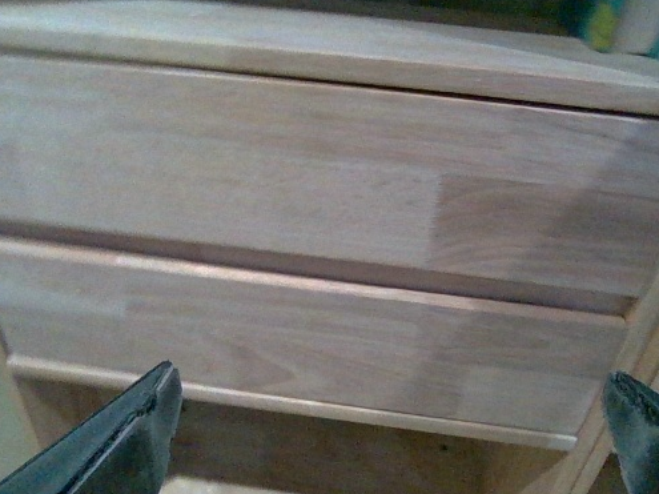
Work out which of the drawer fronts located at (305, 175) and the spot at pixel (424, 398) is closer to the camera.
The drawer fronts located at (305, 175).
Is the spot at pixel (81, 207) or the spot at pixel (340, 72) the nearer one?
The spot at pixel (340, 72).
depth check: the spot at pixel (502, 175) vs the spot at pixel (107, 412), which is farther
The spot at pixel (502, 175).
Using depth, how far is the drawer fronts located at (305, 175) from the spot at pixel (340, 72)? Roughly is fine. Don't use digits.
Eight centimetres.
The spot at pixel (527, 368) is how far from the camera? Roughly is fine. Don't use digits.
Forty-five centimetres.
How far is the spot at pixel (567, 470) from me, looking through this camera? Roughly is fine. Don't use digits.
Fifty-two centimetres.
